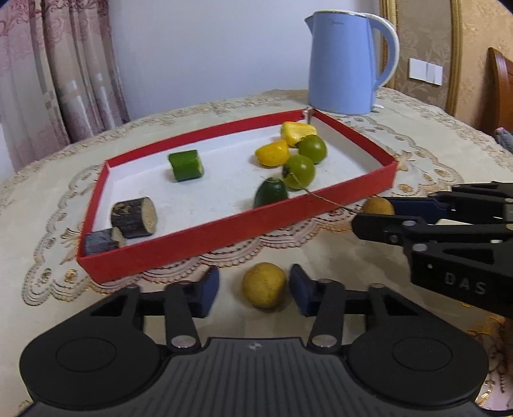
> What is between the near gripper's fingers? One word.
Ball
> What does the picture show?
Black robot grippers are at a table with a patterned cloth, a red-rimmed tray of fruit and vegetable pieces, and a blue pitcher.
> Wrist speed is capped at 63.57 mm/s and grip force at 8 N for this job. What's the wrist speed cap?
The wrist speed cap is 63.57 mm/s.
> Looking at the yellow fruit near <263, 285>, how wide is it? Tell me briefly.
That'd be about 1.1 inches.
